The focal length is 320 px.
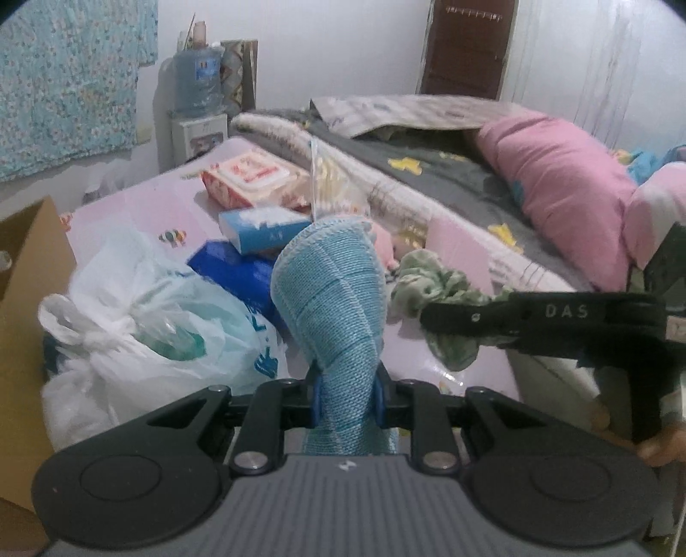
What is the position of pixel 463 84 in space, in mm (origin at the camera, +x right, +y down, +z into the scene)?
(1025, -1801, 2253)

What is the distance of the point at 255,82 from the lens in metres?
1.534

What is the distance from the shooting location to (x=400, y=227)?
42.5cm

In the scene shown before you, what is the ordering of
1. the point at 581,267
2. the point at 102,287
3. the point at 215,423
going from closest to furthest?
the point at 215,423, the point at 102,287, the point at 581,267

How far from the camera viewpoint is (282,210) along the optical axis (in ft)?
1.068

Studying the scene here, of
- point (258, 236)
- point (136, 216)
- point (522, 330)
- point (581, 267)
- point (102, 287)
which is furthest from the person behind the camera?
point (136, 216)

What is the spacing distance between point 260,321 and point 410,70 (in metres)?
3.001

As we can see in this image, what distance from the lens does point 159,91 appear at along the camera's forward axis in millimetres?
1300

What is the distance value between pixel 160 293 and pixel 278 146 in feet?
1.586

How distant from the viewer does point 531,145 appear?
1.475ft

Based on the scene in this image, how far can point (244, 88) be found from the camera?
151.5 centimetres

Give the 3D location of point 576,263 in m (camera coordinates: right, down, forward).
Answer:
(0.333, -0.038, 0.375)

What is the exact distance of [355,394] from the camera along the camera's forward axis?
0.115 m

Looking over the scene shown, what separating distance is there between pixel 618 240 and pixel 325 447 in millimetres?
461

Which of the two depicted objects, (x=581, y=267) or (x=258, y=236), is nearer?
(x=258, y=236)

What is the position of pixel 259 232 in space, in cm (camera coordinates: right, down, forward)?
(-7.6, -4.9, 26.6)

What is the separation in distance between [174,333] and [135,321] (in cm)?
2.8

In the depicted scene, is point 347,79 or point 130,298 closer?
point 130,298

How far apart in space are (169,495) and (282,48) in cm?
223.2

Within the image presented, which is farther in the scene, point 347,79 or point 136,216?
point 347,79

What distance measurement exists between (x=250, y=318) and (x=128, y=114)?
181.1 centimetres

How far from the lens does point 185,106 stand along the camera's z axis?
133.6cm

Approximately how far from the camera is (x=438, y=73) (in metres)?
2.355
